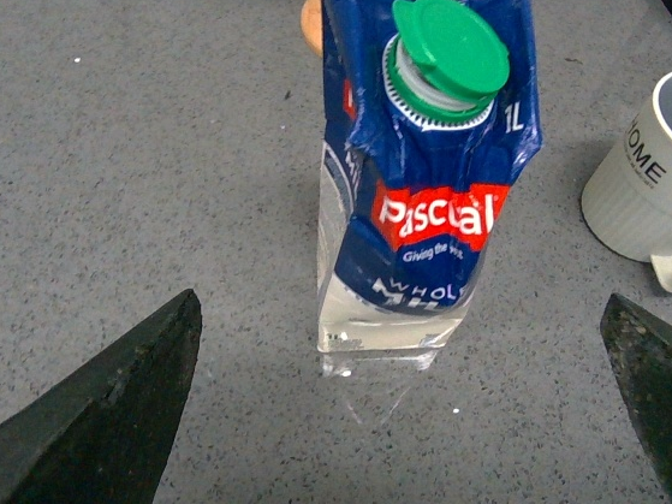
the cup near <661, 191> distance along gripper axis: 0.15 m
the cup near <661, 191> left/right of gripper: Right
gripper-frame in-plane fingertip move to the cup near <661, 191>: Right: 0.16 m and down: 0.05 m
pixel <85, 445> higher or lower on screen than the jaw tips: Lower
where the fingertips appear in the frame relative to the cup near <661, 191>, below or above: Below
